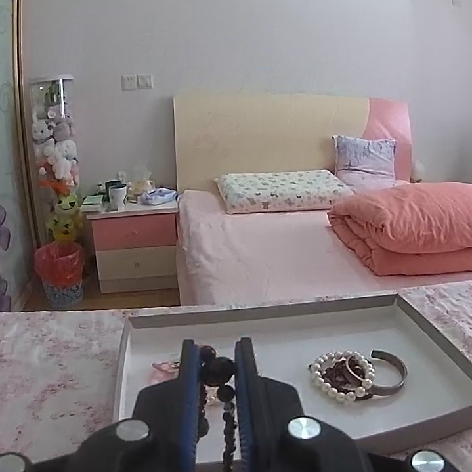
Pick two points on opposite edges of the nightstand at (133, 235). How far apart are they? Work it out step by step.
Real span ≈ 46.2 cm
Endpoints: (132, 204), (137, 291)
Span in pixels = sqrt((137 - 132)^2 + (291 - 204)^2) = 87 px
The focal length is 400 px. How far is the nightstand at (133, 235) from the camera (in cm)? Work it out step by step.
Distance = focal length * real span / span in pixels = 400 * 46.2 / 87 = 212.4 cm
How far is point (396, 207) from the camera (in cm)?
126.6
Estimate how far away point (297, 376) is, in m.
0.371
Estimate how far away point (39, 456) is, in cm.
27.1
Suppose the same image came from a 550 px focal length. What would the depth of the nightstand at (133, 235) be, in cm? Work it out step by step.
Distance = focal length * real span / span in pixels = 550 * 46.2 / 87 = 292.1 cm
